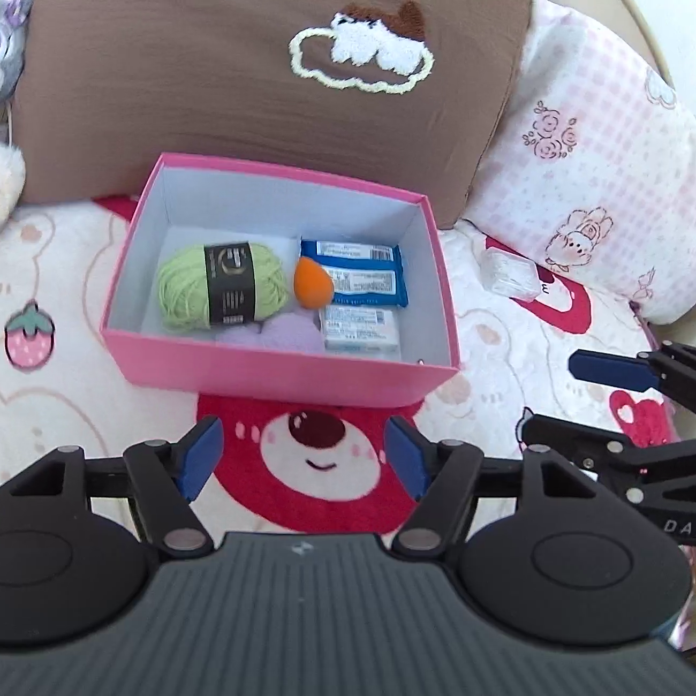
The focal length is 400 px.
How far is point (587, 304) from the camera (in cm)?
54.6
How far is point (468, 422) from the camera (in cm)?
40.8
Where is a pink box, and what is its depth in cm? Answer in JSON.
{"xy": [275, 378], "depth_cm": 32.8}
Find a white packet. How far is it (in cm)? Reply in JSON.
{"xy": [361, 330], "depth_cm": 41.1}
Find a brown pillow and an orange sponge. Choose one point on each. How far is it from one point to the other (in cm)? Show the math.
Brown pillow: at (243, 91), depth: about 37.5 cm
Orange sponge: at (312, 282), depth: about 39.5 cm
Gap in the image plane: about 22.3 cm
Depth gap = 39.5 - 37.5 = 2.0 cm
Total distance = sqrt(gap in the image plane^2 + depth gap^2) = sqrt(22.3^2 + 2.0^2) = 22.4 cm
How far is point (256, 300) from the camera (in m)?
0.36
